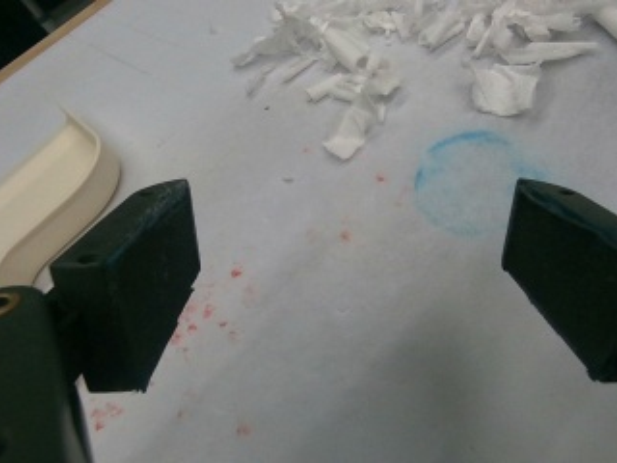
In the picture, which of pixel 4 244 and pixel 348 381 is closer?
pixel 348 381

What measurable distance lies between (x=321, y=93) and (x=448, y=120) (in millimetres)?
68

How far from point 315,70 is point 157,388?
0.562 feet

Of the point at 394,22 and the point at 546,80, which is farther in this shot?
the point at 394,22

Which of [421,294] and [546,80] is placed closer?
[421,294]

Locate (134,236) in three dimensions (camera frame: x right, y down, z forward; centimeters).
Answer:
(-3.2, 0.1, 7.9)

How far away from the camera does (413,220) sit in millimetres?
154

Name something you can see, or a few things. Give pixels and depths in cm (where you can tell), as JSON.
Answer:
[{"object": "scraps", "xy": [423, 37], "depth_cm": 20.8}, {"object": "dustpan", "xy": [16, 211], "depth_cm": 24.3}, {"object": "faint blue ring", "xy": [467, 182]}]

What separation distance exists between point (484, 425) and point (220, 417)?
0.268ft

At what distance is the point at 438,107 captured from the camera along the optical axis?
0.181m

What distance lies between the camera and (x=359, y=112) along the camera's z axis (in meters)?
0.184

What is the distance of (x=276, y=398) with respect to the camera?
0.135 metres

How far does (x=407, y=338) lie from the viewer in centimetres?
13.1

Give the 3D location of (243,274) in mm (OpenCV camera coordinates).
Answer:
(-25, 17, 167)

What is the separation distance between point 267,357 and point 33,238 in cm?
13.0

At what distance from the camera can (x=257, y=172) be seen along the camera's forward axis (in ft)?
0.645

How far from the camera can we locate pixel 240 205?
0.620ft

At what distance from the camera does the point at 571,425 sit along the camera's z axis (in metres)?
0.104
